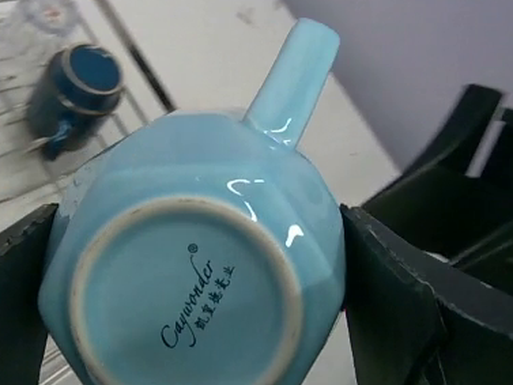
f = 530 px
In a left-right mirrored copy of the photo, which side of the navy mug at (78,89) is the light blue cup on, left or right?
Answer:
left
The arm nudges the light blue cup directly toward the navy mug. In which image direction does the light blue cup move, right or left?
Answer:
left
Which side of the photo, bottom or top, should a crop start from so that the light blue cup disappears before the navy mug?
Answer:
bottom
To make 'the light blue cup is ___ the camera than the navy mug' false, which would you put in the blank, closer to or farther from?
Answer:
farther from
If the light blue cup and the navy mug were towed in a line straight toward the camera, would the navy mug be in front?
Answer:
no
